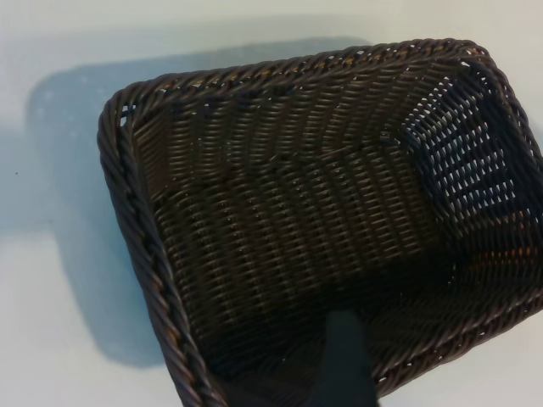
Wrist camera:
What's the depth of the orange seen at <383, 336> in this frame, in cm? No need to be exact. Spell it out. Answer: orange not found
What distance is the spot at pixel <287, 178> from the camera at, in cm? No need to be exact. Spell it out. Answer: twenty centimetres
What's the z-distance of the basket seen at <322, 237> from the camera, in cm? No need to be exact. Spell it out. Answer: twenty centimetres
